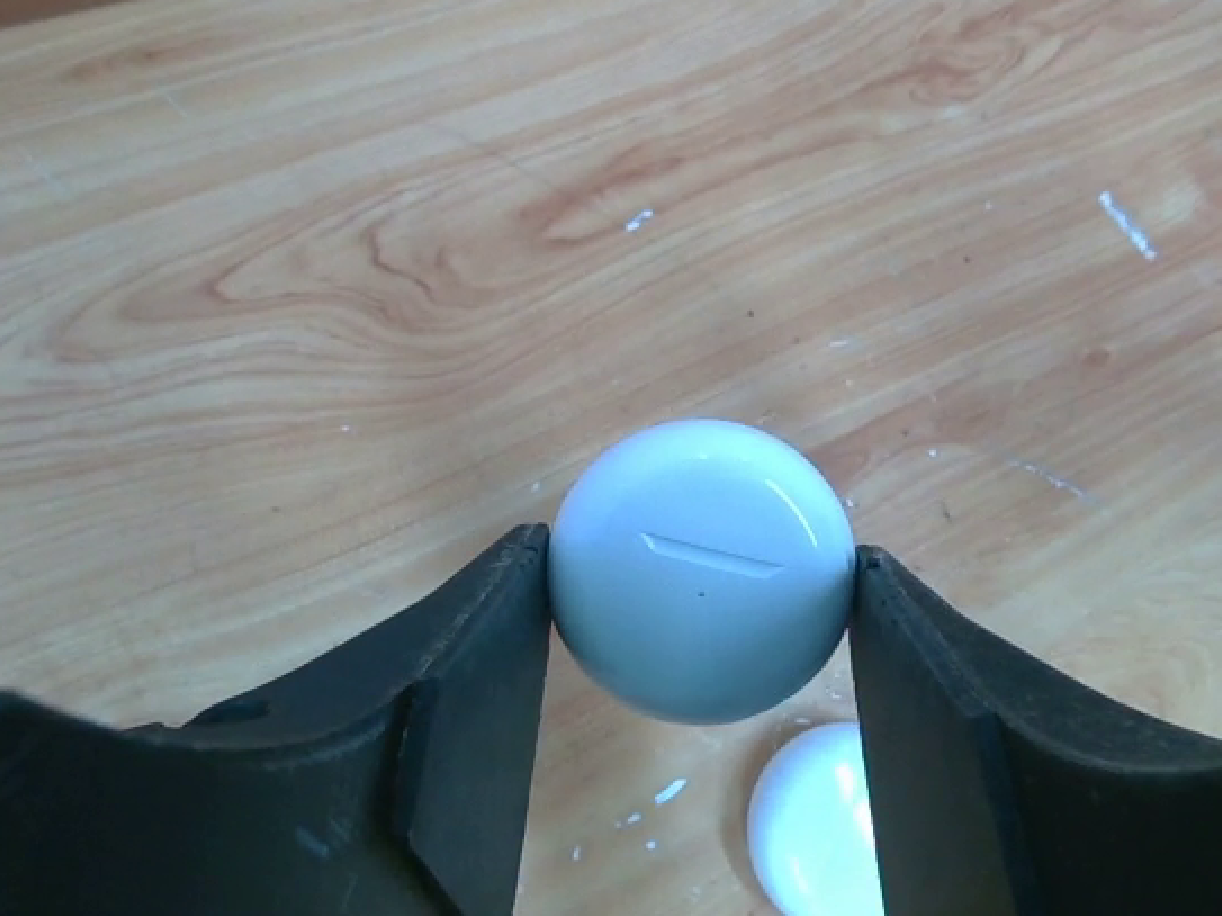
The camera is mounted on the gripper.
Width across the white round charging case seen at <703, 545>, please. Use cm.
That'd be about 4.6 cm.
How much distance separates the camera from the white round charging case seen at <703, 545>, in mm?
About 129 mm from the camera.
